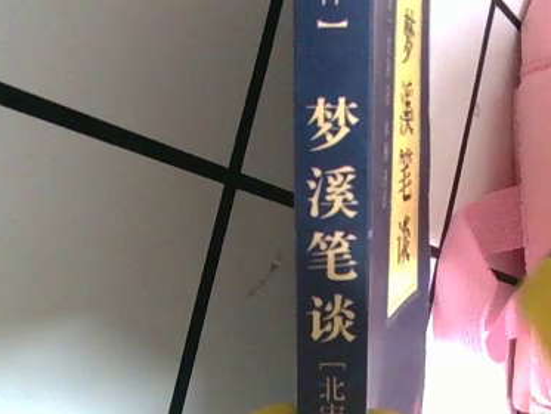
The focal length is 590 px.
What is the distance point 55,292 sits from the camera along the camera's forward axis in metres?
0.115

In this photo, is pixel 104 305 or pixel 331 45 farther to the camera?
pixel 104 305

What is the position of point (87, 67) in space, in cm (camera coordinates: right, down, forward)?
(-3.6, -2.7, 11.6)

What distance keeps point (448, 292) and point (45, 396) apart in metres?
0.142

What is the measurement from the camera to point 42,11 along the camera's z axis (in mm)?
110

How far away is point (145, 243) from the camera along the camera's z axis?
0.419ft

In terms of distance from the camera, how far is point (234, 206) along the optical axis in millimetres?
143

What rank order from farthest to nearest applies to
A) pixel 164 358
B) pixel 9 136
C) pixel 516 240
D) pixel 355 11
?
pixel 516 240 > pixel 164 358 > pixel 9 136 > pixel 355 11

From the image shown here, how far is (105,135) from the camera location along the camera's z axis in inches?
4.72

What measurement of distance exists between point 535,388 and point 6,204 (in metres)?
0.226

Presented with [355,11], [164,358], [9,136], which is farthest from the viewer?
[164,358]

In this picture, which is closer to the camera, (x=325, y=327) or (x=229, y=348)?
(x=325, y=327)

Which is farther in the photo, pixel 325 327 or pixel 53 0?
pixel 53 0

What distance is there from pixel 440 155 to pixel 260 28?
88 mm

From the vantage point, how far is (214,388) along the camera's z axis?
14.4cm

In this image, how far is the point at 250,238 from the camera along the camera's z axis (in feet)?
0.484

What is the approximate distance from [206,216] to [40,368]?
4.7 cm

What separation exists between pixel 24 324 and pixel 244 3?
85 mm

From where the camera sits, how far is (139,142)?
0.125 meters

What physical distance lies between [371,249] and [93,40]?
0.264 feet

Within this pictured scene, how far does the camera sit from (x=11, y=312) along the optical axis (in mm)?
110

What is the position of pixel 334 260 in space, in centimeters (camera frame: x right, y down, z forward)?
(0.6, 0.6, 6.1)

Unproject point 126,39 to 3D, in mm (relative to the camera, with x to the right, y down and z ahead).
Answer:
(-30, -34, 121)
